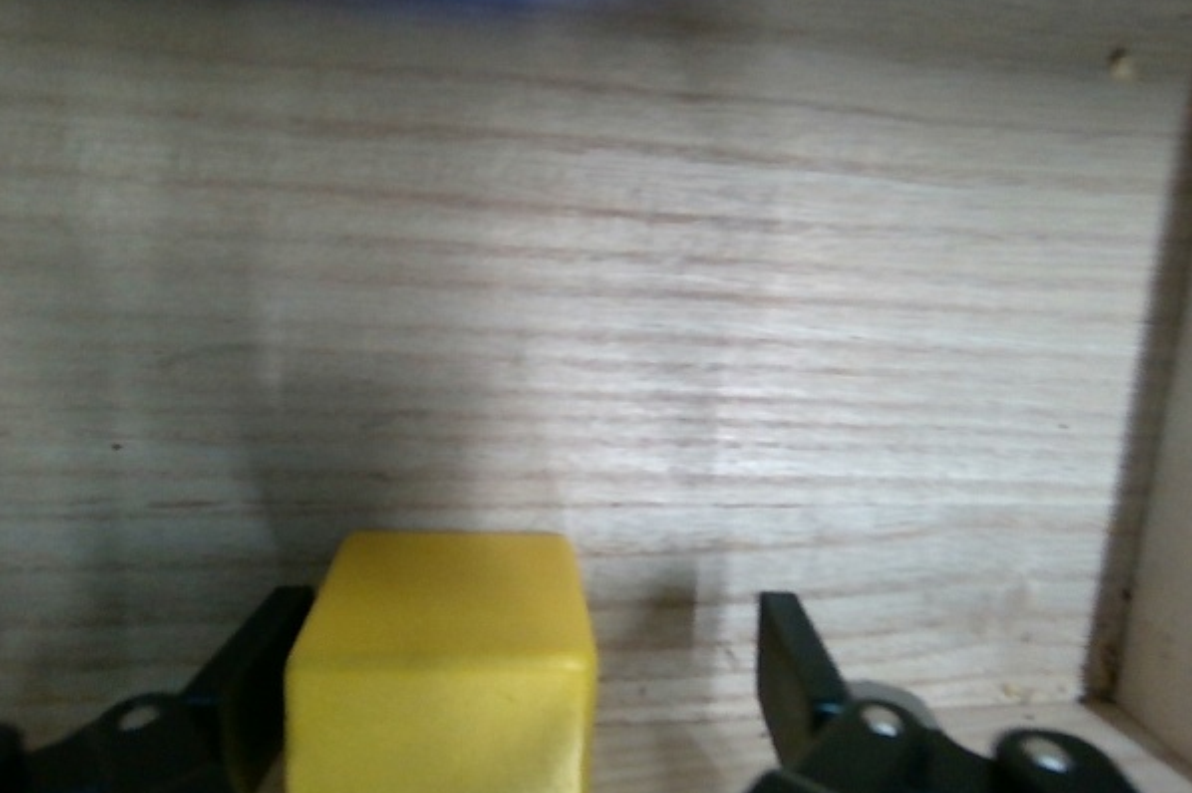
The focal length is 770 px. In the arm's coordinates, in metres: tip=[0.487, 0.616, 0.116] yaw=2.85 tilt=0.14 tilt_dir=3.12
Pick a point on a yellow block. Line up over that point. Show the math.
Yellow block: pixel (441, 678)
Spot straight below the gripper: (544, 612)
Offset right in the image: about -0.019 m
Offset up in the image: about 0.011 m (measured in the arm's xy plane; from this camera angle, the point appears below the landing spot)
Image right, in the arm's axes = (cos(yaw), sin(yaw)) = (cos(2.85), sin(2.85)) = (-0.958, 0.287)
Image up, in the arm's axes = (-sin(yaw), cos(yaw)) = (-0.287, -0.958)
Move = offset right * image right + offset up * image up = -0.019 * (-0.958, 0.287) + 0.011 * (-0.287, -0.958) = (0.015, -0.016) m
Target = tip + move = (0.487, 0.616) + (0.015, -0.016) = (0.502, 0.600) m
Length of the move = sqrt(0.015^2 + (-0.016)^2) = 0.022 m
Lined up to begin with (within 0.02 m)? 0.022 >= 0.02, so no
